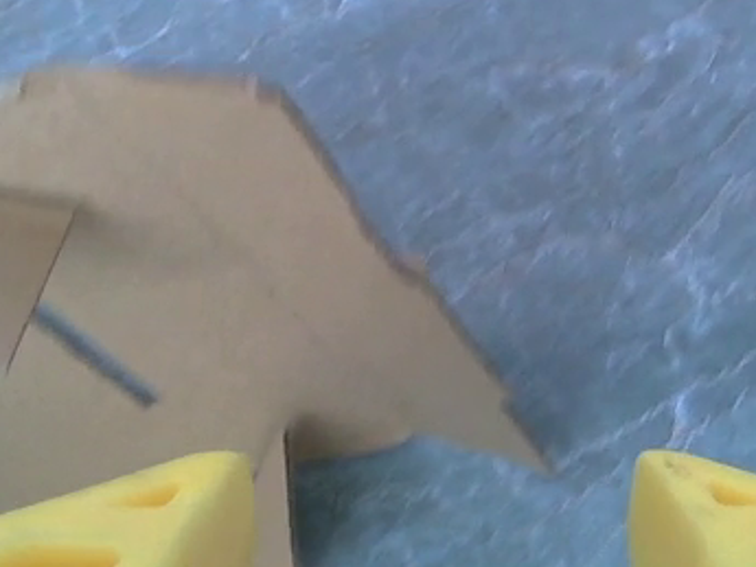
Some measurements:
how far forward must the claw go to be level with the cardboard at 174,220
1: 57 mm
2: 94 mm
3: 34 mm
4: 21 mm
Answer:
2
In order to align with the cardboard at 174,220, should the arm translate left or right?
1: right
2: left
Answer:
2
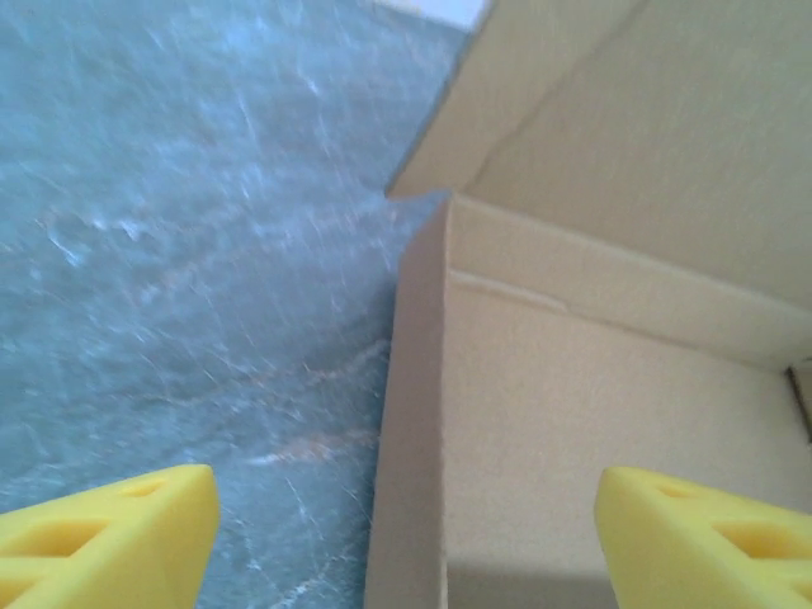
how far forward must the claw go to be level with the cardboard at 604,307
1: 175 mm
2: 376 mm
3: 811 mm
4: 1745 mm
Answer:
1
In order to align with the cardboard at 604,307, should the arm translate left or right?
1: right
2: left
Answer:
1
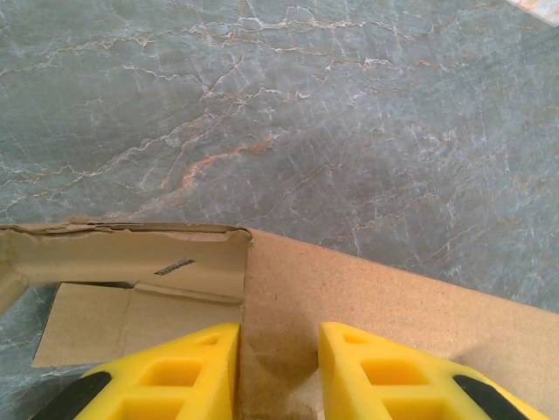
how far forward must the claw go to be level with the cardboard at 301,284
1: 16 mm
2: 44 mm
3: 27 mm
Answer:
1
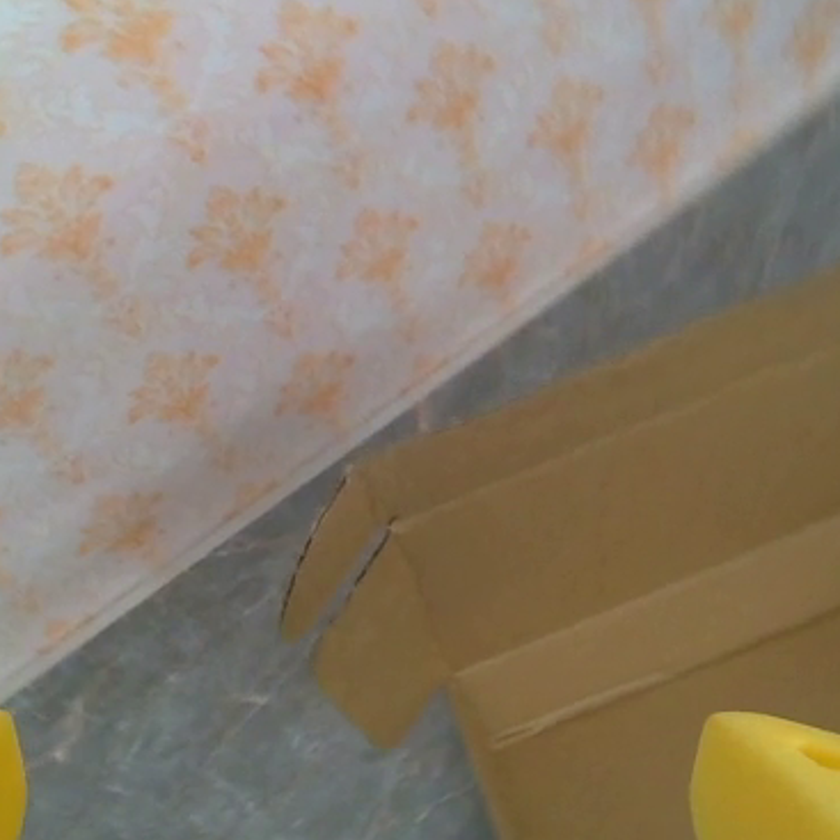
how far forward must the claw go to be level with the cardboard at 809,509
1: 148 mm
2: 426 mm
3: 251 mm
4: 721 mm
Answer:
3
